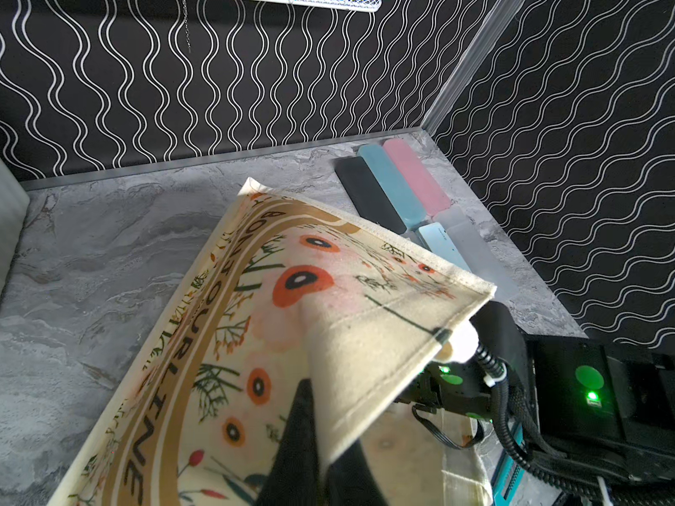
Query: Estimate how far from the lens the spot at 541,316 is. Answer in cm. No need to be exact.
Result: 60 centimetres
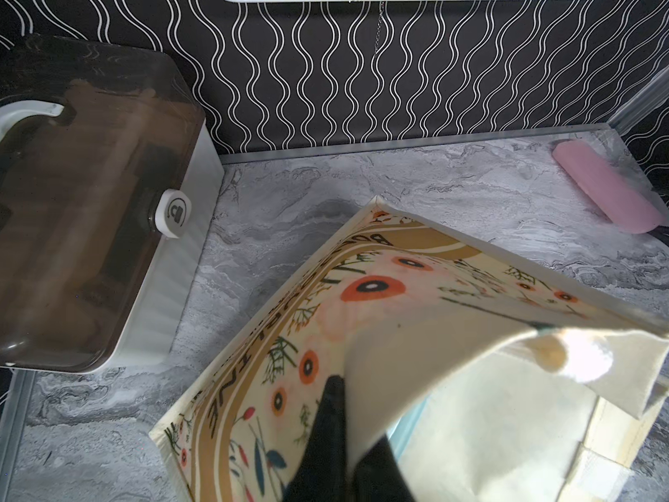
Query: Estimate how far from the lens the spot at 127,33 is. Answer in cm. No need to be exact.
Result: 37 centimetres
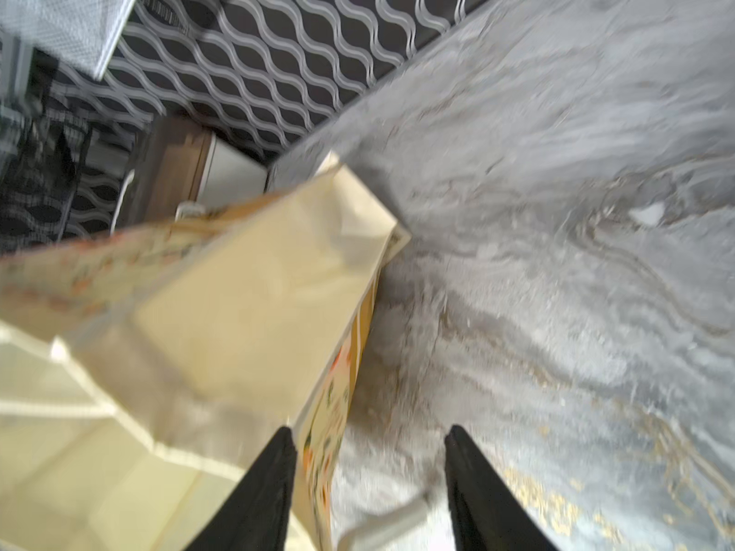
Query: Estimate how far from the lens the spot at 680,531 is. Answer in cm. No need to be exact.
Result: 20 centimetres
